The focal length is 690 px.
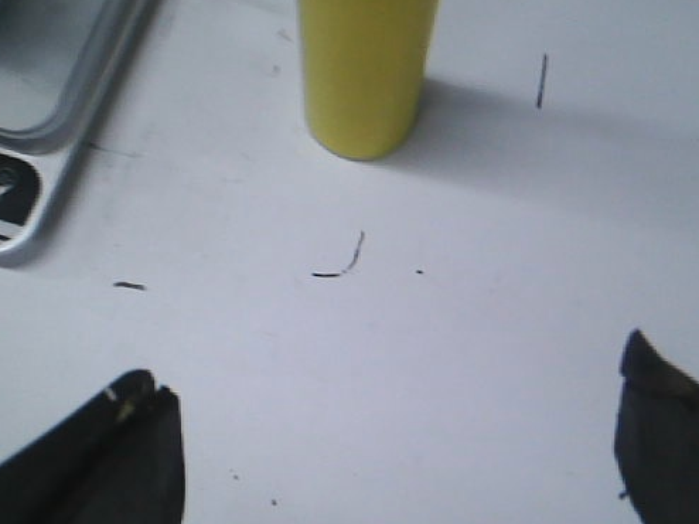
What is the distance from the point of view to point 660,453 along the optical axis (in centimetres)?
9.8

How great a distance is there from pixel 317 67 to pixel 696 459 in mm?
264

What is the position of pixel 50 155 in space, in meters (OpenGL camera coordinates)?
(-0.149, 0.054, -0.354)

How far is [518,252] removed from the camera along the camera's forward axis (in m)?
0.371

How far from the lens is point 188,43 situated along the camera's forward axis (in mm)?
404

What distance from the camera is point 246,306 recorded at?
354mm

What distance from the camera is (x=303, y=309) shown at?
1.165 feet

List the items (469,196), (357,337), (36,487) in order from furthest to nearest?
(469,196) > (357,337) > (36,487)

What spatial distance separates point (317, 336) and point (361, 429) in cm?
5.0

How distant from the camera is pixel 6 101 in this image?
34.6cm

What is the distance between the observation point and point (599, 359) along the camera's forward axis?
1.157 ft

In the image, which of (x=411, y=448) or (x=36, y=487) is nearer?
(x=36, y=487)

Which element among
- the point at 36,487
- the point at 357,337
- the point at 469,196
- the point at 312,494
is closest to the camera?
the point at 36,487

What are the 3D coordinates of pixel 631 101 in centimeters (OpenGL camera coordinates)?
(16.8, 9.6, -40.6)

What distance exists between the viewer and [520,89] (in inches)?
15.96

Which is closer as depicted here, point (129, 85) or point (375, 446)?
point (375, 446)

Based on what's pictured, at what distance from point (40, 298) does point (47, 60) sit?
118mm

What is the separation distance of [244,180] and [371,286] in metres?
0.090

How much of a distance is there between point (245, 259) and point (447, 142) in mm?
131

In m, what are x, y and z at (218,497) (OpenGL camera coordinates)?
(-0.058, -0.105, -0.324)

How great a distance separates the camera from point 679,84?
41.2 centimetres

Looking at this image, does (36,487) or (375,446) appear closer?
(36,487)

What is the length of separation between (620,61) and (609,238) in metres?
0.119
